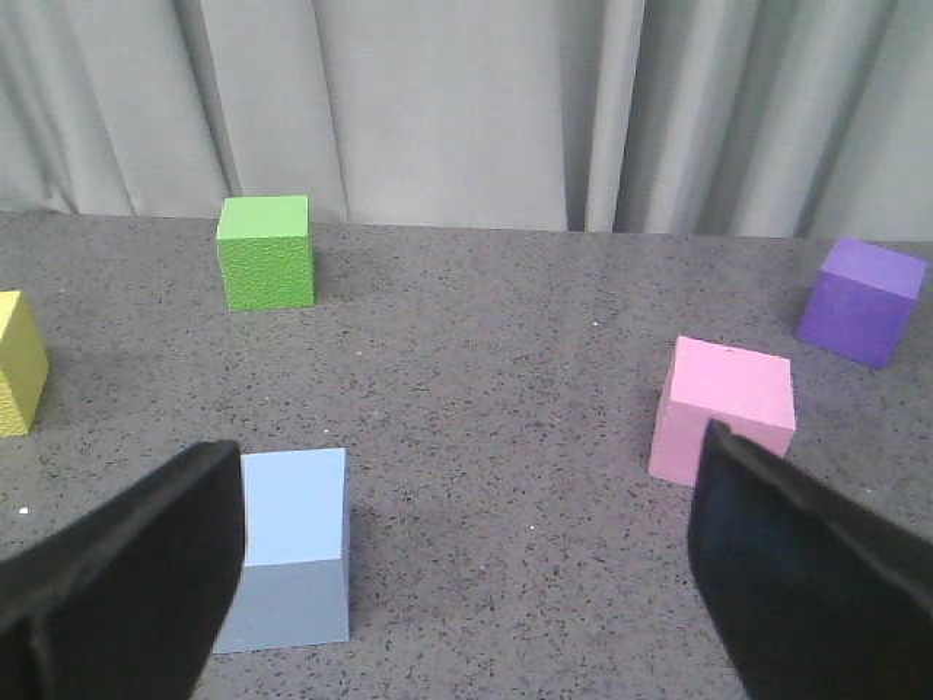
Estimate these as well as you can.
If motion from the yellow cube near (24, 363)'s position to the green cube near (264, 232)'s position continued one more equal step, would it end up to the right or left of the green cube near (264, 232)?
right
If this shot were printed on clear film and looked at from the front, would the green cube near (264, 232) appear on the left or right of the yellow cube near (24, 363)?
right
